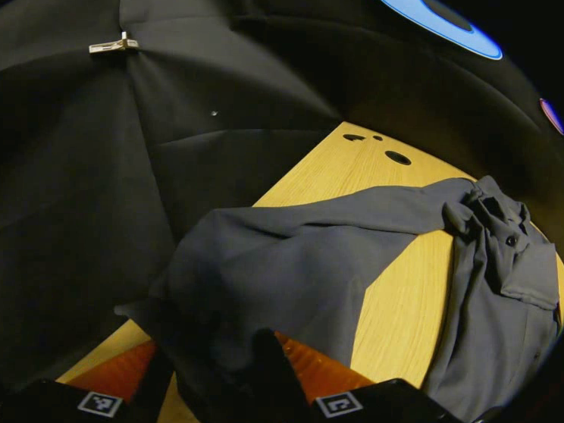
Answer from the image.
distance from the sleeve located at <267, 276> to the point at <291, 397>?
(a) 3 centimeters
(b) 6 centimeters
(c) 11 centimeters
c
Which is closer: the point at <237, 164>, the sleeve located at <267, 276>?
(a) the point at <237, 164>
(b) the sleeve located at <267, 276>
b
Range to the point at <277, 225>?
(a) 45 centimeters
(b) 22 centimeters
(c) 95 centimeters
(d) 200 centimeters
b
